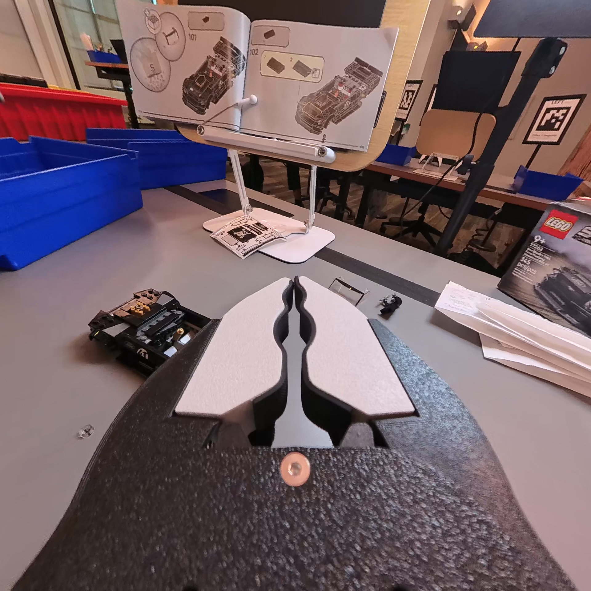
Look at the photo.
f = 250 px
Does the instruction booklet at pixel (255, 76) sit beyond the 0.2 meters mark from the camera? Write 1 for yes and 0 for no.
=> 1
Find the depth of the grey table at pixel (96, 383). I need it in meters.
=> Looks like 0.206 meters.
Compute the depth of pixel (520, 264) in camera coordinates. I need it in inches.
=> The camera is 14.6 inches from pixel (520, 264).
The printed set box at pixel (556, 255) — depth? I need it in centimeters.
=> Approximately 32.8 centimeters.
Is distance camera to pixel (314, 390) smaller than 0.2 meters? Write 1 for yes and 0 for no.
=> 1
